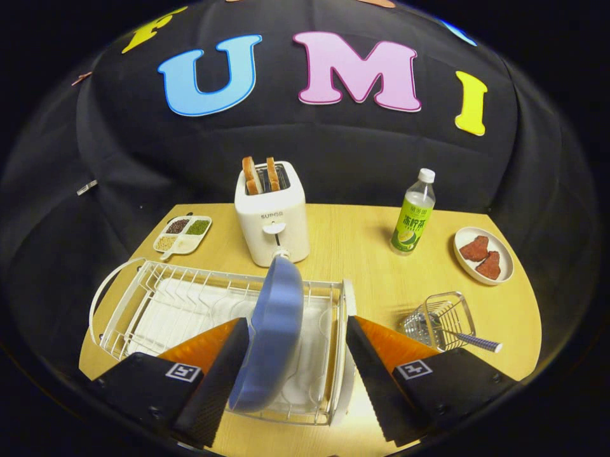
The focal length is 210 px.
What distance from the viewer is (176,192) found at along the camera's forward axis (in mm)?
650

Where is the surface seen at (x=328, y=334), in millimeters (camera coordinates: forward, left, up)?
(292, -38, -194)

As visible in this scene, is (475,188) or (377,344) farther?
(475,188)

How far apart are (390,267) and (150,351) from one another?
0.53 m

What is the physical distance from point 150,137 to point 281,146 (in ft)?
1.50

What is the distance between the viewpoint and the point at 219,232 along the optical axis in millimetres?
525

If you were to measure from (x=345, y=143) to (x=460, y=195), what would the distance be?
20.42 inches

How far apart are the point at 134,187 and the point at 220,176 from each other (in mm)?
407

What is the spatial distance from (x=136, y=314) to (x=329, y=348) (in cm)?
40.1

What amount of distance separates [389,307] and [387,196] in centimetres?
44.3

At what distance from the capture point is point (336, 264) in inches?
17.11

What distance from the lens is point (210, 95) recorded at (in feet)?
1.36

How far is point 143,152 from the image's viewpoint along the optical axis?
0.51 m

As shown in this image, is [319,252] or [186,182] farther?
[186,182]

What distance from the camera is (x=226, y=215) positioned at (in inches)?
23.15

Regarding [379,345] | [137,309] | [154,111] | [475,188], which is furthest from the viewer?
[475,188]

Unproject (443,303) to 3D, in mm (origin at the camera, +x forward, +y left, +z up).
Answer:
(258, -224, -135)

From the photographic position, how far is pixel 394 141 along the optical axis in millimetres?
519

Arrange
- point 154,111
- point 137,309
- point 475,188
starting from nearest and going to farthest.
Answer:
point 137,309, point 154,111, point 475,188

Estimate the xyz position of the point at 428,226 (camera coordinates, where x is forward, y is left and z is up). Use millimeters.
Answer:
(515, -349, 11)

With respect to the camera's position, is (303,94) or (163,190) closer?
(303,94)

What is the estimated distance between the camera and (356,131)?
505 mm

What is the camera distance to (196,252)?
46.5 cm
